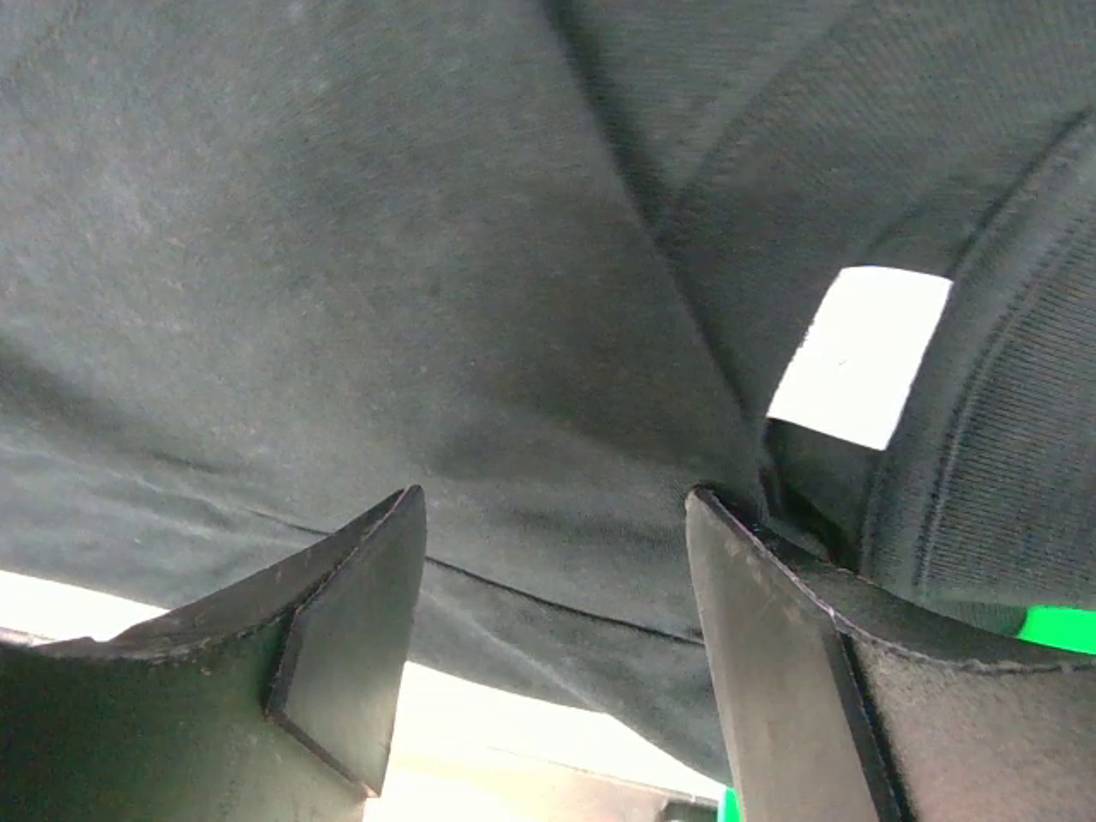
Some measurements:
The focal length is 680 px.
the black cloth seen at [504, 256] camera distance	11.3 centimeters
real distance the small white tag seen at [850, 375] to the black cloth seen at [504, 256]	6.1 centimeters
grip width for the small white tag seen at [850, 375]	1.8 centimeters
